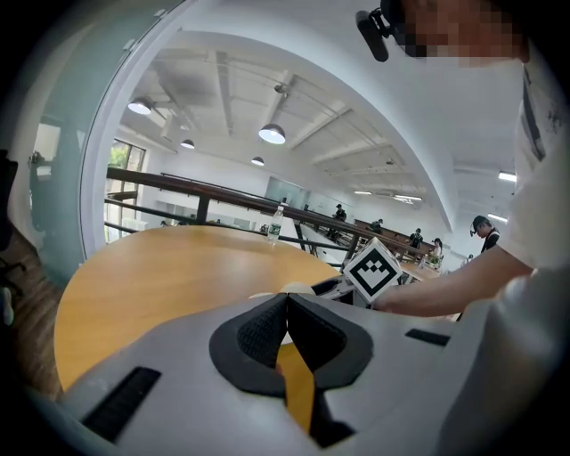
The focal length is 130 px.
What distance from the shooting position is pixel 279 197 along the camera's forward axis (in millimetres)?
6583

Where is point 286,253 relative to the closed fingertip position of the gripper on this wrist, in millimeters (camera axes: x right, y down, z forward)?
(-1, 94, 612)

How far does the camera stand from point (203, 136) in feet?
15.752

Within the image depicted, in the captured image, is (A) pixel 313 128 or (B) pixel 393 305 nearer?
(B) pixel 393 305

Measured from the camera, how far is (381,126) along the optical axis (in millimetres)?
1081

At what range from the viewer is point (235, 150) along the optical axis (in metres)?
5.384

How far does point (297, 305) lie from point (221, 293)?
299 mm

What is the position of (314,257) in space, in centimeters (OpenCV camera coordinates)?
(17.7, 18.7, 77.5)

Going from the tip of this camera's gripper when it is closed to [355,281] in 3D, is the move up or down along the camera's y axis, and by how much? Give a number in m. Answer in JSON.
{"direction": "down", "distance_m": 0.028}

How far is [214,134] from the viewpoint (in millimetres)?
4879

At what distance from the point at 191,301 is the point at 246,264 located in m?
0.257

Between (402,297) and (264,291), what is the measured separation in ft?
1.100

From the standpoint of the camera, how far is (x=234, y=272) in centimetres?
41.1

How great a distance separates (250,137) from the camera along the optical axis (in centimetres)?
531.0

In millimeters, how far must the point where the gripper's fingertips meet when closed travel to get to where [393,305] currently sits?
194

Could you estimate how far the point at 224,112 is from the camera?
11.234 feet

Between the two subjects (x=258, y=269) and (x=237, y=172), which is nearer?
(x=258, y=269)

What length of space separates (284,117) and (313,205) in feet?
14.246

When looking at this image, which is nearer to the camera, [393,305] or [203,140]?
[393,305]

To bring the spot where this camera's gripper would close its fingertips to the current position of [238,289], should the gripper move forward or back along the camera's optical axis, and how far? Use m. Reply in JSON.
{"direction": "forward", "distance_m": 0.232}

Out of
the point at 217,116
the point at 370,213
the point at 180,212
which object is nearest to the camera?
the point at 217,116

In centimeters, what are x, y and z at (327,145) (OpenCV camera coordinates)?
(167.0, -320.4, 470.7)

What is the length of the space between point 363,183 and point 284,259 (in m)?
7.154

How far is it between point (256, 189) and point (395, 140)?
18.759ft

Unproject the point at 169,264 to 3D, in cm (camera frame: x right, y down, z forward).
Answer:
(-34.7, 11.6, 32.3)

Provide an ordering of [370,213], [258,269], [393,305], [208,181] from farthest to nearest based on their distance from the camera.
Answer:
[370,213] → [208,181] → [258,269] → [393,305]

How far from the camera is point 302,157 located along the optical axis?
618.1 centimetres
